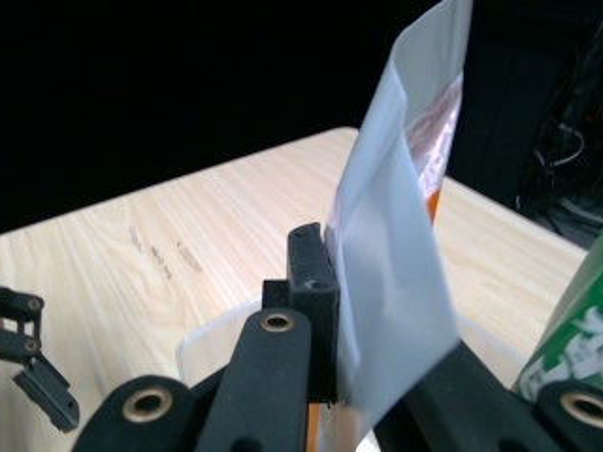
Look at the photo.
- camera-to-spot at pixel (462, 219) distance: 435 millimetres
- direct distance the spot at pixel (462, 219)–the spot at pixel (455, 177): 1071 millimetres
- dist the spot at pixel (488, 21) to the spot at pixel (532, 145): 370 millimetres
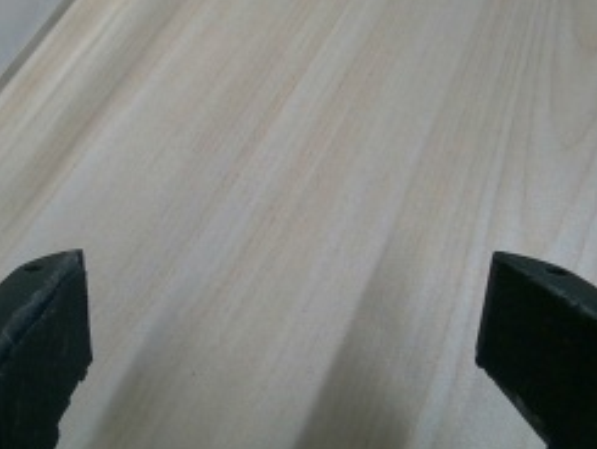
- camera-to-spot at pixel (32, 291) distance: 68 millimetres
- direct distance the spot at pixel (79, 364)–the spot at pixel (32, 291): 16 millimetres
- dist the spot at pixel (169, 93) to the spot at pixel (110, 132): 21 millimetres
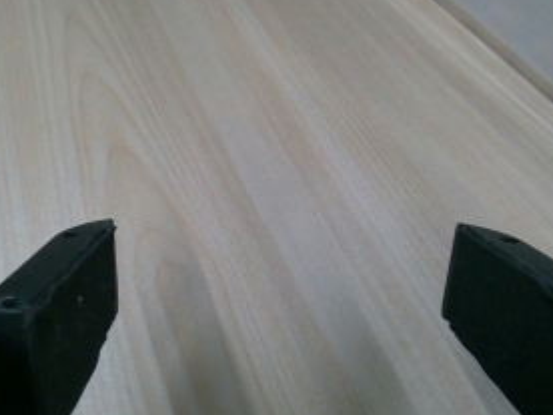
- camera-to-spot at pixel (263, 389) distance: 119 millimetres
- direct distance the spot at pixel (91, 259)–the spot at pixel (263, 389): 66 millimetres
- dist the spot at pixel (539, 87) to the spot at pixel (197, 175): 138 millimetres
